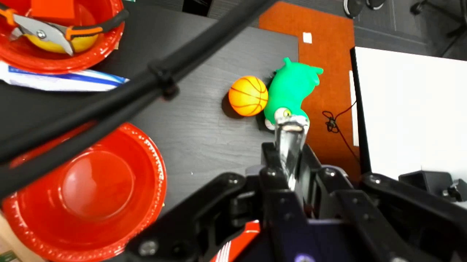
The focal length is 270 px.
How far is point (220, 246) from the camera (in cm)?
11.2
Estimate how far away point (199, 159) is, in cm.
42.3
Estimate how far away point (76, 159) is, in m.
0.363
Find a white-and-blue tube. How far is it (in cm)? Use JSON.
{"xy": [69, 80], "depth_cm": 35.2}
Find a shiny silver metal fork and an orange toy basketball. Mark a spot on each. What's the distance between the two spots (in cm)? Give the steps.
Shiny silver metal fork: at (288, 145), depth ~ 15.2 cm
Orange toy basketball: at (248, 95), depth ~ 40.6 cm
Offset in the image plane ~ 6.4 cm
Depth offset = 40.6 - 15.2 = 25.4 cm
Straight-line distance = sqrt(offset in the image plane**2 + depth offset**2) = sqrt(6.4**2 + 25.4**2) = 26.2 cm
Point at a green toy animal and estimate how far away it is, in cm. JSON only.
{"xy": [292, 85], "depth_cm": 43.9}
